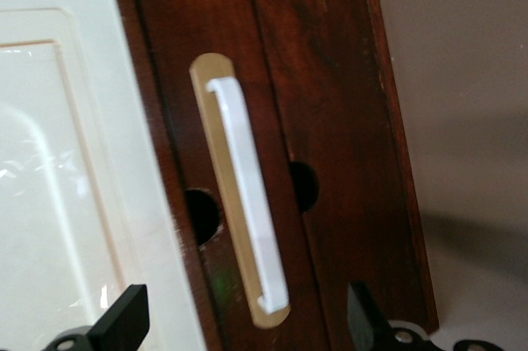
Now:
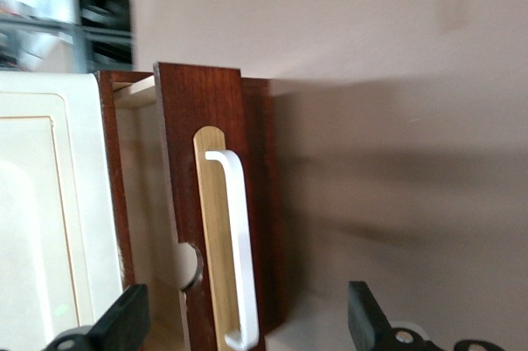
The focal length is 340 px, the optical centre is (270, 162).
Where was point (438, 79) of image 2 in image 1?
out of view
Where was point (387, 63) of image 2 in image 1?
out of view
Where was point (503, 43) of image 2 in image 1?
out of view
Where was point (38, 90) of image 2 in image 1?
[35, 4]
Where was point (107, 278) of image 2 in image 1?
[159, 259]
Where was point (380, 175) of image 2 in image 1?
out of view
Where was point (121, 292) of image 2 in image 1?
[182, 279]
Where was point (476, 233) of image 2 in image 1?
out of view
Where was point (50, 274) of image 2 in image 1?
[84, 253]
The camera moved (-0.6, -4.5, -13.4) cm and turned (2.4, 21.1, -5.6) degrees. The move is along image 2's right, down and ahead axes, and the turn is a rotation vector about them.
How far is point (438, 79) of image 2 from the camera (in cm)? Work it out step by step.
Same point in image 1: out of view, so can't triangulate
Estimated depth ≈ 27.1 cm
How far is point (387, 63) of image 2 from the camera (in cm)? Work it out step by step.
Same point in image 1: out of view, so can't triangulate
Estimated depth ≈ 30.3 cm
